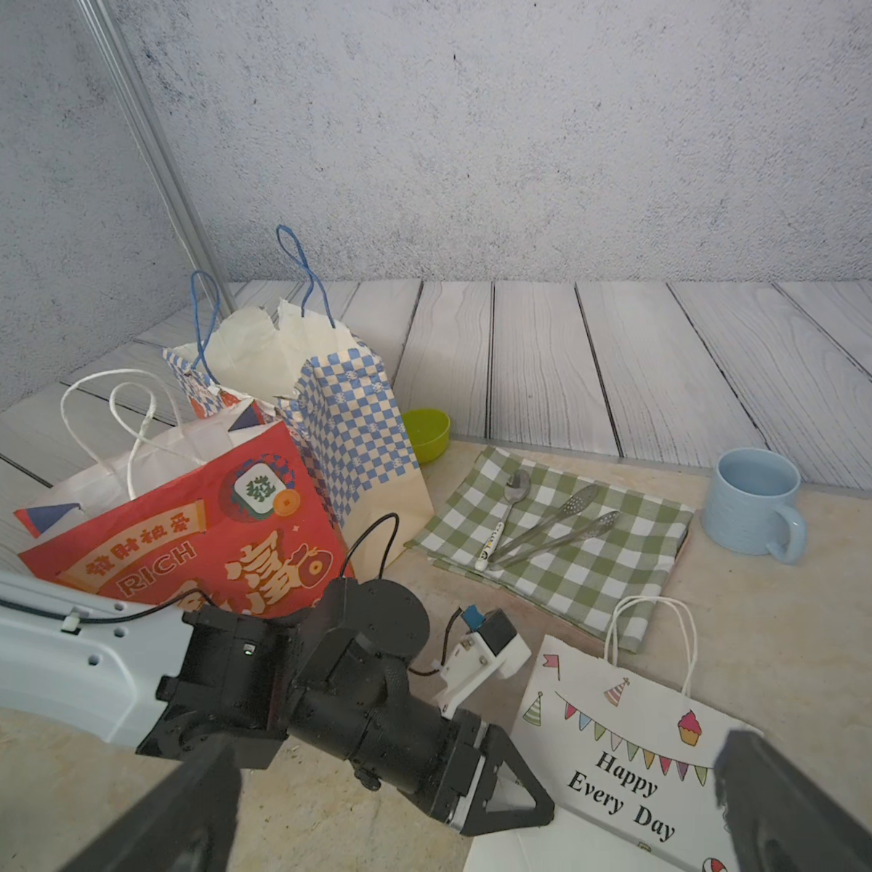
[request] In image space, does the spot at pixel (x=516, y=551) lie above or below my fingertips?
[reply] above
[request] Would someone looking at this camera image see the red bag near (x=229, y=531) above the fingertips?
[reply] yes
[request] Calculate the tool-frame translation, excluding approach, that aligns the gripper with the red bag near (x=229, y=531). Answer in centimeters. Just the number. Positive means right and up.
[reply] -23.1, -15.6
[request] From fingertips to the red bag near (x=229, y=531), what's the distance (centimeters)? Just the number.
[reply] 40.9
